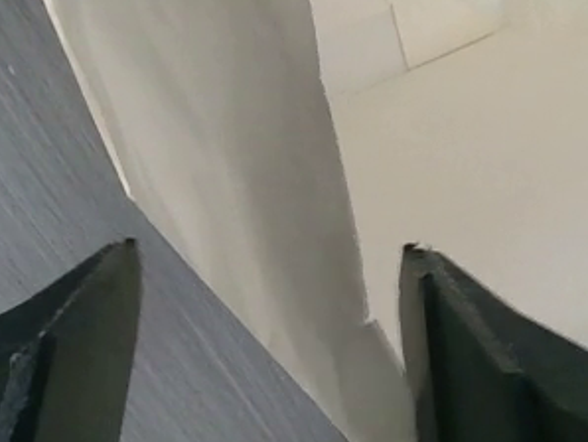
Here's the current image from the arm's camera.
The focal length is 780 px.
Is point <405, 194> less than 0.58 metres from the camera? Return a boolean. True
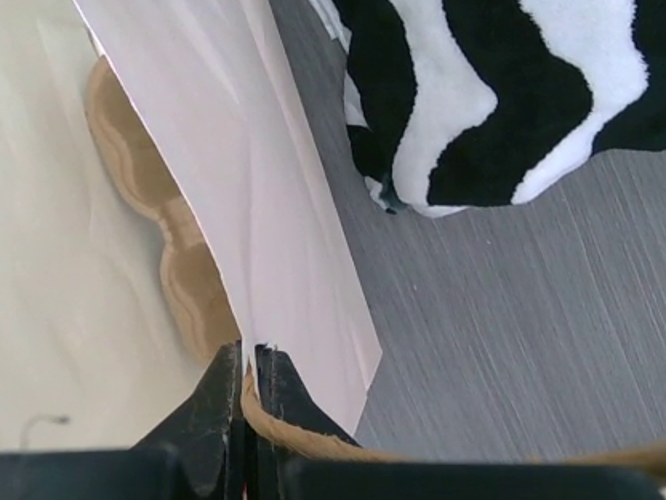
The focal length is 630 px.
Is point <604, 149> less than 0.2 metres from the camera? Return a boolean. False
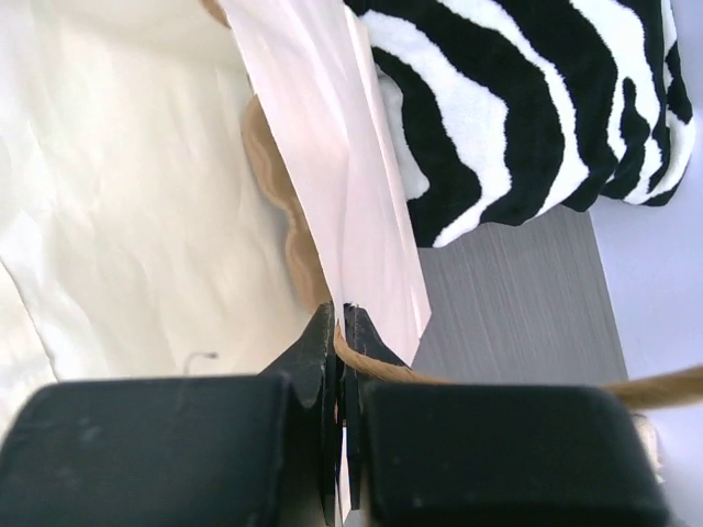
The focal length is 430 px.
Is point <614, 182> less than 0.2 metres from the camera? Return a boolean. False
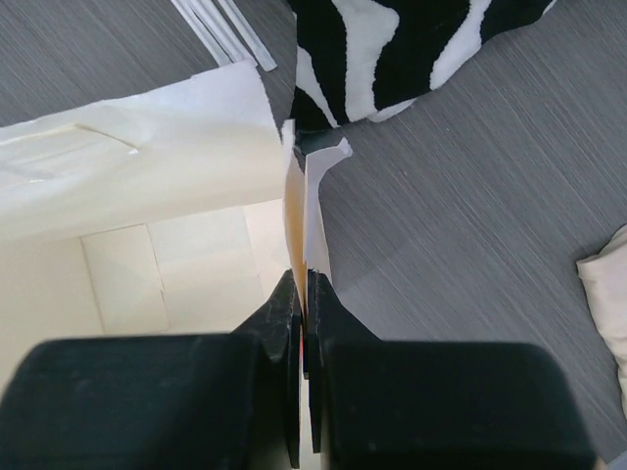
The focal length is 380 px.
Is point <171, 23> less than 0.9 metres from the camera? Return a boolean. True
